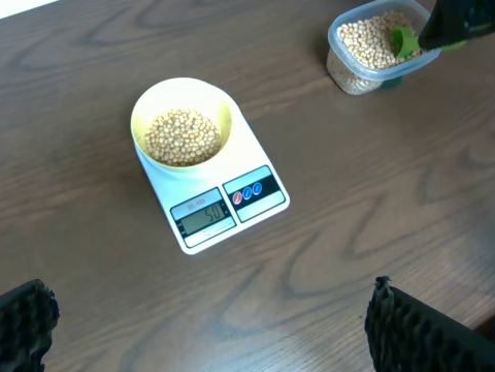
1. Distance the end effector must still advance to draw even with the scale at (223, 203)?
11.8 inches ahead.
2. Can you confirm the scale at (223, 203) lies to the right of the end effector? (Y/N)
Y
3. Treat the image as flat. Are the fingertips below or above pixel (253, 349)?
In the image, the fingertips are above pixel (253, 349).
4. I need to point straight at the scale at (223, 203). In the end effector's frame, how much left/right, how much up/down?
It's 0.4 inches to the right and 5.2 inches down.
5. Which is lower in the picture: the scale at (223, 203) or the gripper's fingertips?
The gripper's fingertips are lower in the picture.
